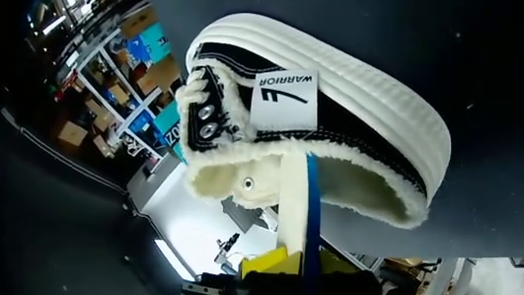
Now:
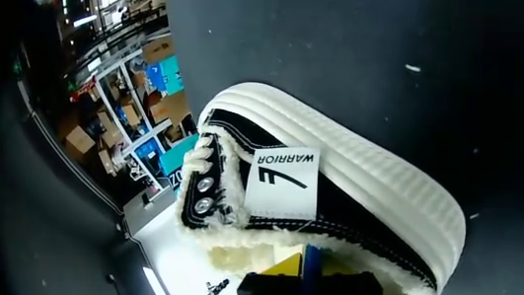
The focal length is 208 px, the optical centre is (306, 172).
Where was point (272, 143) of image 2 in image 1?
[270, 67]
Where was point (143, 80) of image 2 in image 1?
[126, 57]
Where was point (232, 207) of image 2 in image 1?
[238, 126]
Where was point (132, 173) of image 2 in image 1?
[130, 149]
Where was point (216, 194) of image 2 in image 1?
[220, 118]
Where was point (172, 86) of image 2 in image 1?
[156, 54]
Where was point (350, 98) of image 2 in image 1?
[338, 16]
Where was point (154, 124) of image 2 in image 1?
[144, 96]
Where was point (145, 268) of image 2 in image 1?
[157, 241]
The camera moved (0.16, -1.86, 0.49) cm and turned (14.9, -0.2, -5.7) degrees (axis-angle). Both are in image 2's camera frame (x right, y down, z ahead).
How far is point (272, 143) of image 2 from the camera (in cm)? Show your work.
In image 1: (270, 67)
Lens distortion: too large to triangulate
Depth by eye ≈ 11.8 cm
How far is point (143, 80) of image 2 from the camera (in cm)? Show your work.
In image 1: (126, 57)
Lens distortion: too large to triangulate
Depth by eye ≈ 171.2 cm
